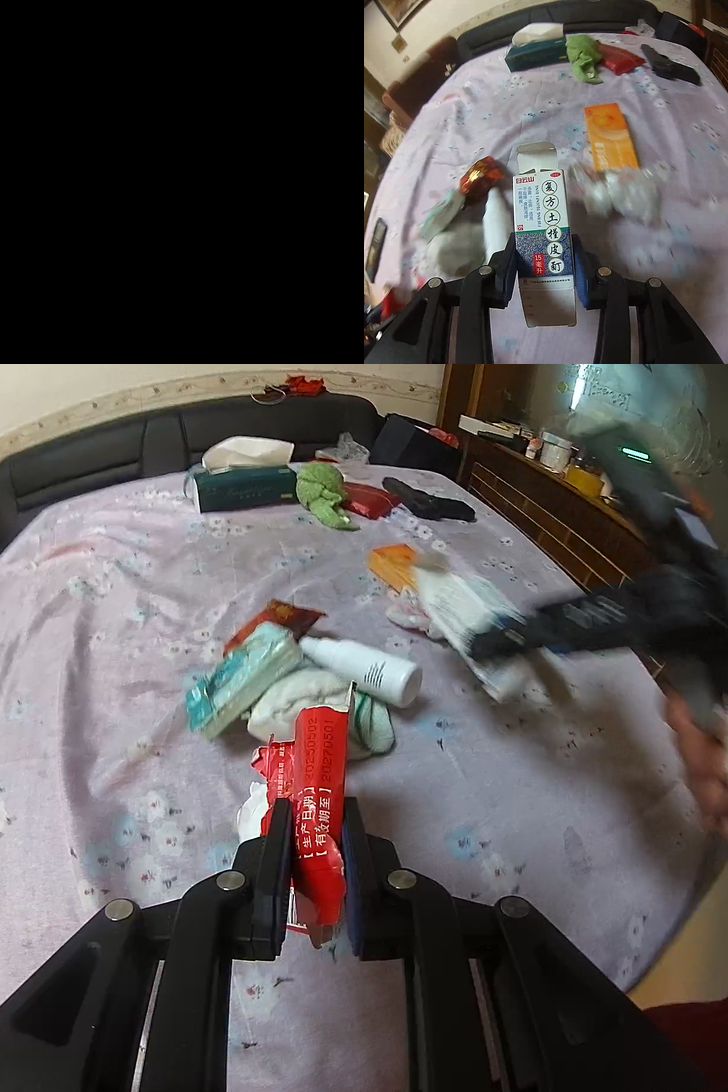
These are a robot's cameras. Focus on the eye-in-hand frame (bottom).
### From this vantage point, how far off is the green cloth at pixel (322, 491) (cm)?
Around 43 cm.

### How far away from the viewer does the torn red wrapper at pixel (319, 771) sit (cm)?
Around 11 cm.

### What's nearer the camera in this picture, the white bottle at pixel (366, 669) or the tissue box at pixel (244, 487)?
The closer one is the white bottle.

